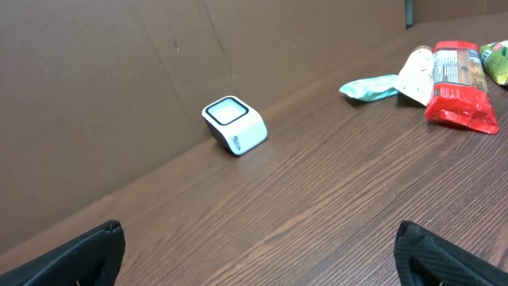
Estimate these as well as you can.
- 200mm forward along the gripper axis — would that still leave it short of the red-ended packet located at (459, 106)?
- yes
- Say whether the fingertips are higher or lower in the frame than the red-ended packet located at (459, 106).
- lower
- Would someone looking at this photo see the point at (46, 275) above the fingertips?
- no
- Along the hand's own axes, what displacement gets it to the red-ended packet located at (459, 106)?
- 290mm to the right; 39mm down; 279mm forward
